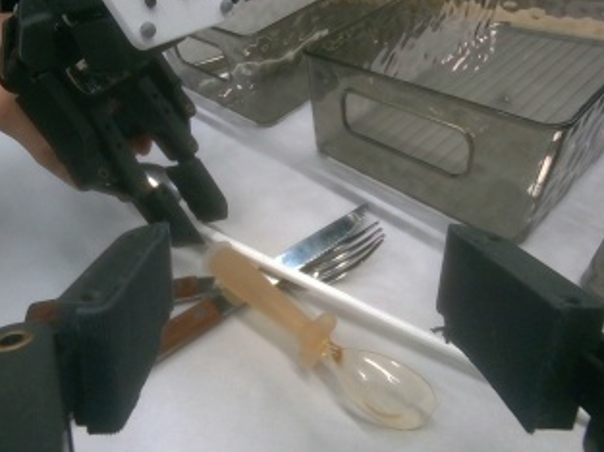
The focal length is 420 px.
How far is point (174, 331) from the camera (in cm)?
20.8
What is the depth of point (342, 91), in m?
0.249
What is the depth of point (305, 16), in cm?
31.4
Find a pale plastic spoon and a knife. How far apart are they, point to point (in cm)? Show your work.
Pale plastic spoon: pixel (386, 389), depth: about 18.1 cm
Knife: pixel (203, 315), depth: about 21.2 cm
Offset in the image plane: about 8.8 cm
Depth offset = 21.2 - 18.1 = 3.1 cm
Distance = sqrt(offset in the image plane^2 + depth offset^2) = sqrt(8.8^2 + 3.1^2) = 9.3 cm
